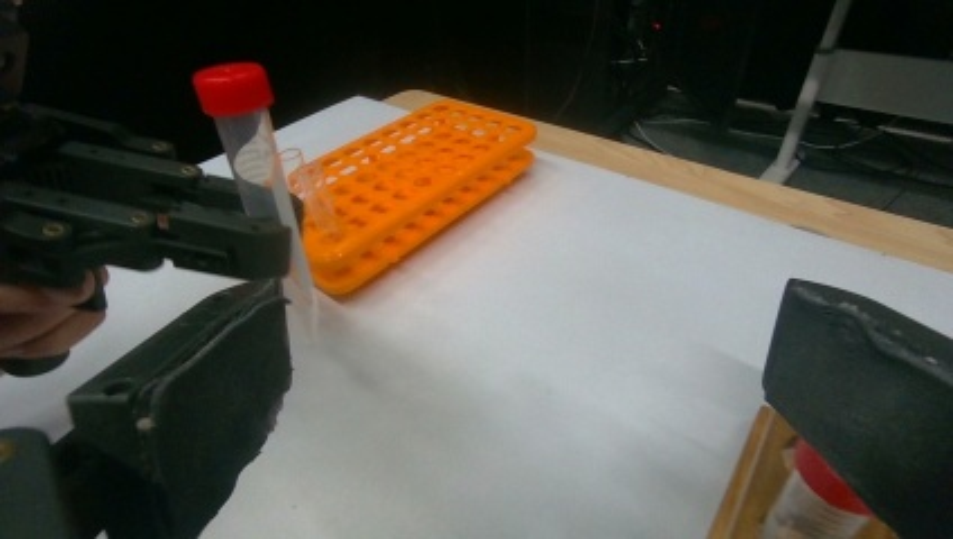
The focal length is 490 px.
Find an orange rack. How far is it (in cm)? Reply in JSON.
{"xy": [405, 178], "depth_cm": 38.4}
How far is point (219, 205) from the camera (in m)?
0.19
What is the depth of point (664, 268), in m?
0.35
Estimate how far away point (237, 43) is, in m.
1.06
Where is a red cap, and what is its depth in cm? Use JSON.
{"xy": [232, 88], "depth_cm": 14.8}
